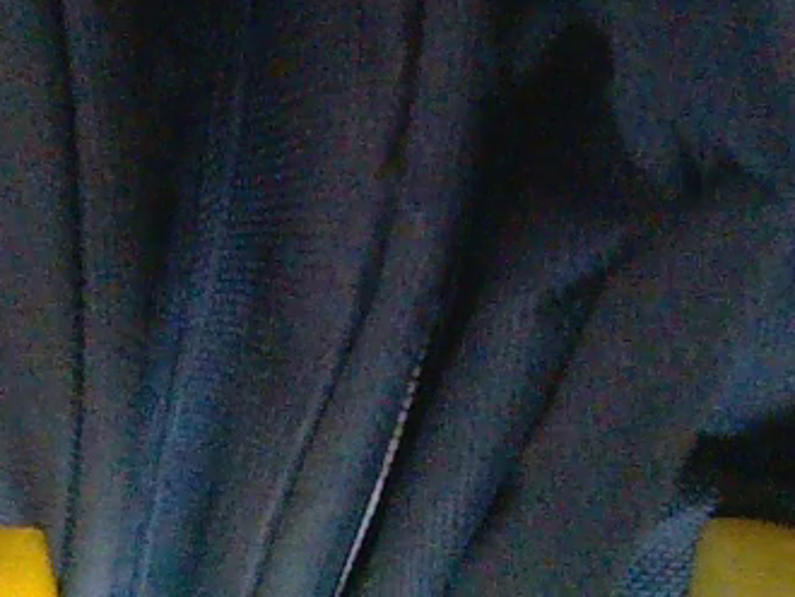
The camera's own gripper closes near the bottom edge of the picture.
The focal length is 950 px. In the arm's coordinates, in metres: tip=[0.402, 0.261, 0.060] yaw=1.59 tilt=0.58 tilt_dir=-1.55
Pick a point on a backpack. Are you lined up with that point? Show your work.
Backpack: pixel (302, 119)
Where the gripper would land: (406, 531)
Gap right in the image ~ -0.017 m
Gap up in the image ~ 0.039 m
Image right, in the arm's axes = (cos(yaw), sin(yaw)) = (cos(1.59), sin(1.59)) = (-0.019, 1.000)
Image up, in the arm's axes = (-sin(yaw), cos(yaw)) = (-1.000, -0.019)
Move = gap right * image right + gap up * image up = -0.017 * (-0.019, 1.000) + 0.039 * (-1.000, -0.019) = (-0.039, -0.018) m
New position = tip + move = (0.402, 0.261) + (-0.039, -0.018) = (0.363, 0.243) m
Distance to move = sqrt((-0.039)**2 + (-0.018)**2) = 0.043 m
Lined up (within 0.02 m)? 0.043 >= 0.02, so no
